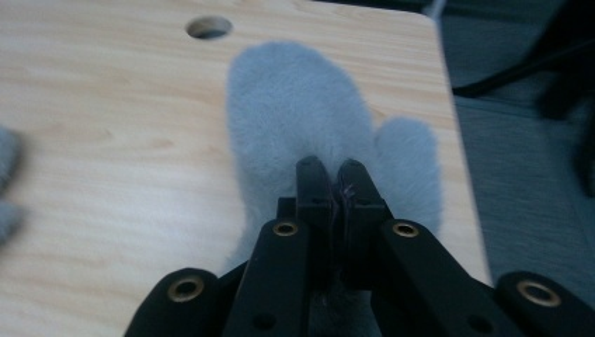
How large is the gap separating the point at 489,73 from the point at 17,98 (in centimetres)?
155.4

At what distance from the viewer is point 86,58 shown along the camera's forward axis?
295 millimetres

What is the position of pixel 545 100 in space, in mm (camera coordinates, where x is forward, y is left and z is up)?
(1165, -956, 261)

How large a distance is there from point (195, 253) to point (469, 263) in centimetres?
17.0

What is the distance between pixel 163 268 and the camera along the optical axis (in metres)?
0.179

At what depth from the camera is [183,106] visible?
26.1 cm

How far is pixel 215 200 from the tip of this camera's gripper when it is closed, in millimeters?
116

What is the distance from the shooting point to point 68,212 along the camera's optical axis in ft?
0.649

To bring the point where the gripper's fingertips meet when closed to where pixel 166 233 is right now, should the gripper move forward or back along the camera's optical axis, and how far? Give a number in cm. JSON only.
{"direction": "forward", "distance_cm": 8.0}

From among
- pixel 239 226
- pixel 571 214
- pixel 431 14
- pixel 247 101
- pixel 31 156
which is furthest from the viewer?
pixel 431 14

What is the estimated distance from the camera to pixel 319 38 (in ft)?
1.083

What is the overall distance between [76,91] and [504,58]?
167.2 cm

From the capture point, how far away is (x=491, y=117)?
117.1 cm

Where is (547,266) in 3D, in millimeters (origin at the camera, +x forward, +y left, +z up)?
(839, -696, -272)

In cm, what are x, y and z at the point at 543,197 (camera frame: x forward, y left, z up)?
(97.2, -79.3, -9.4)

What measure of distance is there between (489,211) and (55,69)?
1.067m

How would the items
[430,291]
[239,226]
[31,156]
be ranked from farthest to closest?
[31,156] > [239,226] > [430,291]

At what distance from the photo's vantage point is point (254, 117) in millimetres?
144

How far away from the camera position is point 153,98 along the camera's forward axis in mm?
265

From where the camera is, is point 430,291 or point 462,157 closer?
point 430,291

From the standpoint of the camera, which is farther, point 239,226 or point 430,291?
point 239,226

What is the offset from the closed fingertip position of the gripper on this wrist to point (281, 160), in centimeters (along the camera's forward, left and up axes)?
(0.9, 1.5, 0.9)

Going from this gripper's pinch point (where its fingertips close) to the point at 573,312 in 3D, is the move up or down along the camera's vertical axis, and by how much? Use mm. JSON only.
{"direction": "down", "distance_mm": 17}

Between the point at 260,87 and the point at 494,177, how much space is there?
1.091 meters

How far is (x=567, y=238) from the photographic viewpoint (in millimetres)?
893

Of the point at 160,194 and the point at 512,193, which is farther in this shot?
the point at 512,193

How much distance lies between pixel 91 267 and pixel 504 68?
5.420 ft
